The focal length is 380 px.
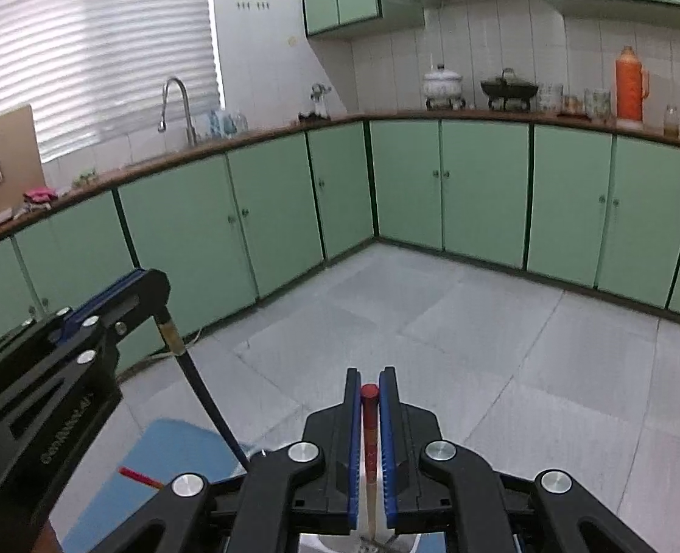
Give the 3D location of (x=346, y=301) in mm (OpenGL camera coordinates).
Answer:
(27, -112, -1701)

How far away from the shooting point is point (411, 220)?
6.636 feet

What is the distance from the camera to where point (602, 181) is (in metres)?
1.187

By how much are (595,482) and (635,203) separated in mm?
1059

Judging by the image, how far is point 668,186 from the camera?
0.976 meters

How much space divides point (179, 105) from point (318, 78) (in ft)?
3.263

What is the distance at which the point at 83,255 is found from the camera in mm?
1116

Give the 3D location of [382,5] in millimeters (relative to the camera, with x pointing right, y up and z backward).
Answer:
(197, 1479, -1645)

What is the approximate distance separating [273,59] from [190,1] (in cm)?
66.1

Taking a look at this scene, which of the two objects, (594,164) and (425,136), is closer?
(594,164)

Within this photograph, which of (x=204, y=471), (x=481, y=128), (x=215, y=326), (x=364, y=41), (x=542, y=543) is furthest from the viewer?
(x=364, y=41)

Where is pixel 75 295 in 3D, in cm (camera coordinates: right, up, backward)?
(-97.2, -6.4, -112.1)

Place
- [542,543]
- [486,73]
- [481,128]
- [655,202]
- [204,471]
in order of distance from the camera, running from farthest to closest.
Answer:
[486,73]
[481,128]
[655,202]
[204,471]
[542,543]

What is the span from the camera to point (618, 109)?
1.079m

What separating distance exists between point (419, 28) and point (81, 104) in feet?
6.543

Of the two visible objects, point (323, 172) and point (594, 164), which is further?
point (323, 172)

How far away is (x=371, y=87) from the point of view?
2.433m

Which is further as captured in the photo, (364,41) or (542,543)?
(364,41)

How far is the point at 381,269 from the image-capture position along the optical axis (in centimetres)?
194.7

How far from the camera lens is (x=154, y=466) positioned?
40.5 centimetres

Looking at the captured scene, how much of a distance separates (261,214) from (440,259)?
96.4 centimetres

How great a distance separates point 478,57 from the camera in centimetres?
180.5

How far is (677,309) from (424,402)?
118.6cm
